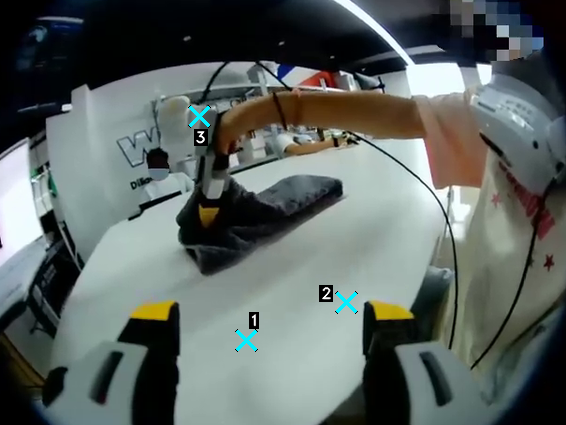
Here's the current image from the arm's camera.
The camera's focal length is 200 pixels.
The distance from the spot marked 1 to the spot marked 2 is 101mm.
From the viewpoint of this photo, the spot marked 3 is 215mm away.
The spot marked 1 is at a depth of 151mm.
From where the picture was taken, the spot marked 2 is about 168mm away.
